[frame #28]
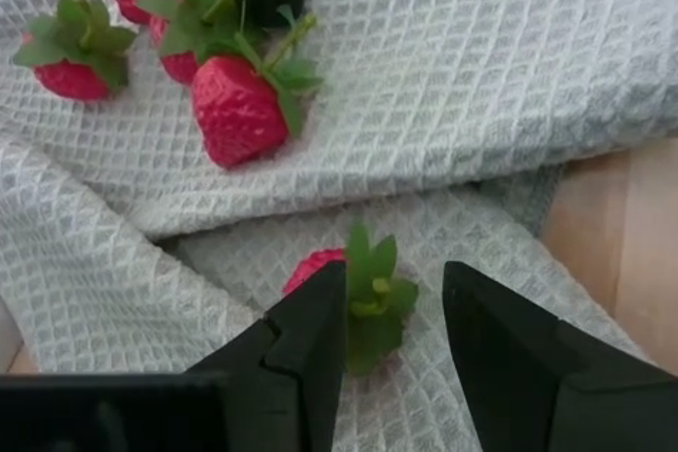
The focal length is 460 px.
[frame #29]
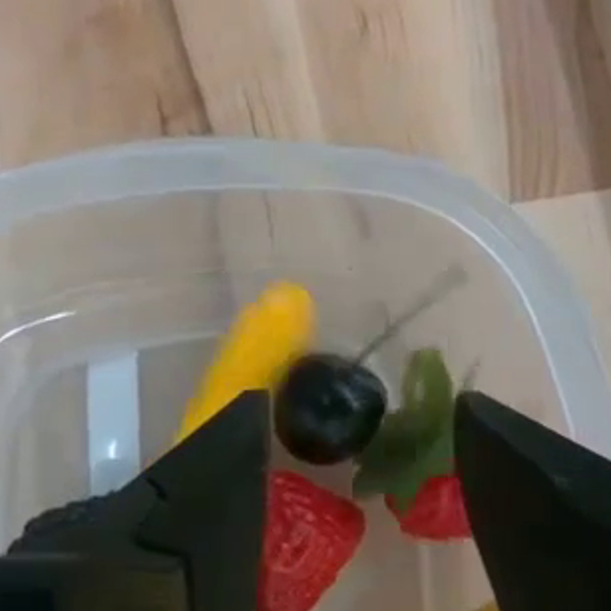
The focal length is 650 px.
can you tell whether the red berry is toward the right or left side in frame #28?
Left

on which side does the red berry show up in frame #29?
Right

